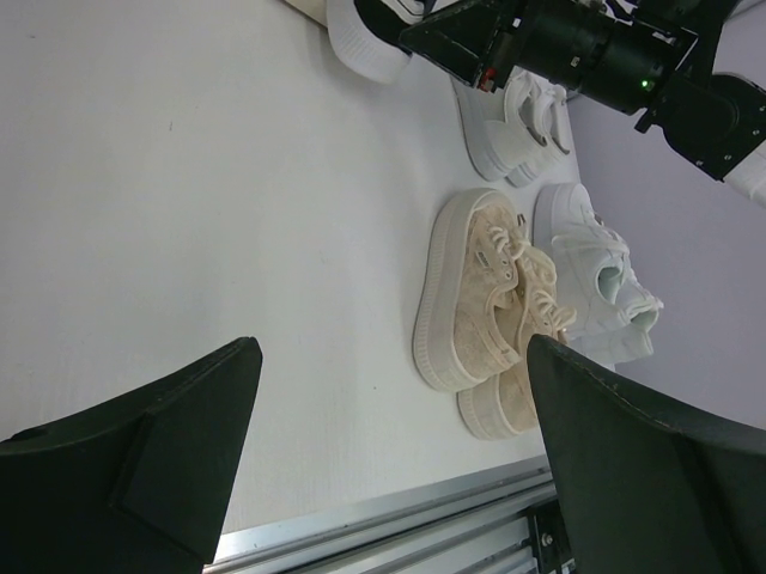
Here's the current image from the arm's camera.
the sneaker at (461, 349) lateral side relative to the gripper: right
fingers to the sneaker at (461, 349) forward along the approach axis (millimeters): 149
